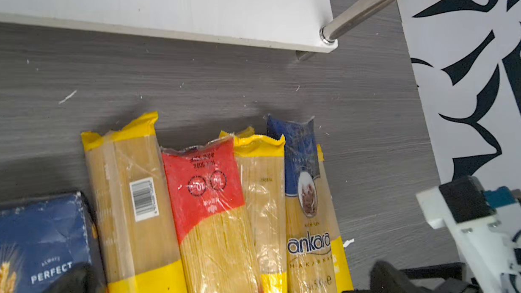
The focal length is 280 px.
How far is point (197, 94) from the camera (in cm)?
41.2
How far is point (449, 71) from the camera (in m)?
0.64
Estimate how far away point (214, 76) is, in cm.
43.1
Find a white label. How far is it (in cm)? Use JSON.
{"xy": [143, 193], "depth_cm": 30.1}
